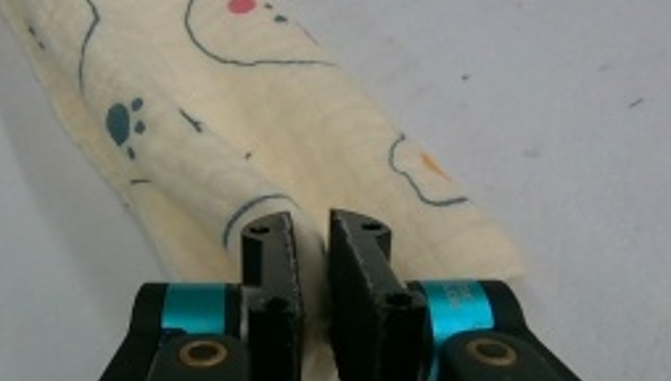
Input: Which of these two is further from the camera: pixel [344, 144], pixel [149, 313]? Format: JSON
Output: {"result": "pixel [344, 144]"}
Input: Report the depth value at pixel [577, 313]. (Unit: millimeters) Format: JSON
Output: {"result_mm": 132}
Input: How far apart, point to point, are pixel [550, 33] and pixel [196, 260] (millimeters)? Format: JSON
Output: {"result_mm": 125}
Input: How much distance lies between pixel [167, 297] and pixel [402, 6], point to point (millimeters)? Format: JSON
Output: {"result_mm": 143}
